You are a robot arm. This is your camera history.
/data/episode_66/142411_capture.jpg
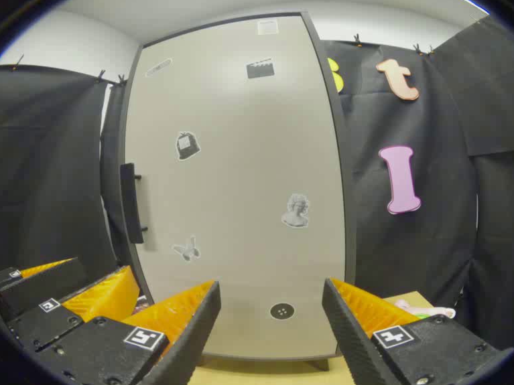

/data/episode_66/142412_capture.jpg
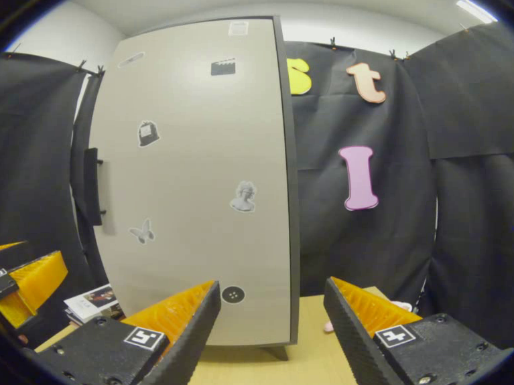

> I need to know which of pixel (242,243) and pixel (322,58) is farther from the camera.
pixel (322,58)
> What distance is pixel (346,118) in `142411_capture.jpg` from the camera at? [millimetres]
872
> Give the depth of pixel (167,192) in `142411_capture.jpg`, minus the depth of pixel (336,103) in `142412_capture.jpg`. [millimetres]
-580
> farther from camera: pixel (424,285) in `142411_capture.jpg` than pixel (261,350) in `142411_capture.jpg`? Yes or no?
Yes.
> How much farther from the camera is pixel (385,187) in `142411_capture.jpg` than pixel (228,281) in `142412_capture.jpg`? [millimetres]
473
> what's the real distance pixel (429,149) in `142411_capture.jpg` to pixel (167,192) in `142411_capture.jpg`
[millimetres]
1006
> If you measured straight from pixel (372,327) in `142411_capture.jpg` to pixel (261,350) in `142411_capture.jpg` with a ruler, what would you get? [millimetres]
404
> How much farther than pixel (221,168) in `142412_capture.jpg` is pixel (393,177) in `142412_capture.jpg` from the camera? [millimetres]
523
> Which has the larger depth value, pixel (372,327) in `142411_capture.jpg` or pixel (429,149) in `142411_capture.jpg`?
pixel (429,149) in `142411_capture.jpg`
